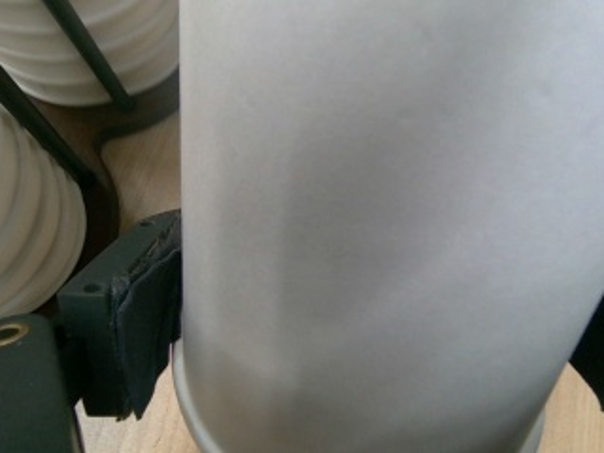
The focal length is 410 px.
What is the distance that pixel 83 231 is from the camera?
0.526ft

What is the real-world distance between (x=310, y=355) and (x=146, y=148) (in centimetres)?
15.5

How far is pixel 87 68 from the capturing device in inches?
6.16

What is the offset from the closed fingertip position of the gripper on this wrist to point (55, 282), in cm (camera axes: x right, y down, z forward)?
(-10.2, 1.8, 3.9)

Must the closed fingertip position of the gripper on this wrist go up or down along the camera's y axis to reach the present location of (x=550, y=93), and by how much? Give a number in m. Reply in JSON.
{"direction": "up", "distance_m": 0.017}

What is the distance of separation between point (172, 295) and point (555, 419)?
0.178 m

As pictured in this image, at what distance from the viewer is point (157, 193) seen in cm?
18.4

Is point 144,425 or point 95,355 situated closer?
point 95,355

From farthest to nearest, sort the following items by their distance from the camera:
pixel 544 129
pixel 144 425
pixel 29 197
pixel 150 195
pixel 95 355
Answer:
pixel 150 195 → pixel 144 425 → pixel 29 197 → pixel 95 355 → pixel 544 129

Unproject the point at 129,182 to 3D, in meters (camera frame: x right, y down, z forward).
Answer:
(-0.077, -0.020, 0.184)

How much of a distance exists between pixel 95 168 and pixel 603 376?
7.09 inches

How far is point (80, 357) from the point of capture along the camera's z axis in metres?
0.065

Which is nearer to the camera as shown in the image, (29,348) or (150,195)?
(29,348)

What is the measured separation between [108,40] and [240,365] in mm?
134

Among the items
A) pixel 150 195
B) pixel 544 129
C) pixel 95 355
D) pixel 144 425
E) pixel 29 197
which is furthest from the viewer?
pixel 150 195

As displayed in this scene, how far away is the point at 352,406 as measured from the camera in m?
0.066

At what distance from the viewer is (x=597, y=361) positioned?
0.235 ft

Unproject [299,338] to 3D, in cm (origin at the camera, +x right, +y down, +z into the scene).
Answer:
(0.0, 1.7, 6.3)

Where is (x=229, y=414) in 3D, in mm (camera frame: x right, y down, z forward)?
(-14, 35, 77)

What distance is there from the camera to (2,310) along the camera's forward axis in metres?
0.135

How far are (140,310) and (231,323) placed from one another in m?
0.018

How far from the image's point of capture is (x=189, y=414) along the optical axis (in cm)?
8.6

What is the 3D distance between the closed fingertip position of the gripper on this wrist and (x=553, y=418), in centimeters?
14.1

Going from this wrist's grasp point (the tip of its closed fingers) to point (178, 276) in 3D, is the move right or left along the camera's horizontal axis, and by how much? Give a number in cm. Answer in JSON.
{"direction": "left", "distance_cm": 3.8}

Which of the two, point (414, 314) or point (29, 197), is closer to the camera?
point (414, 314)

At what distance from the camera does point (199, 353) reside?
7.8 centimetres

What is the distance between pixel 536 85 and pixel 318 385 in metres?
0.052
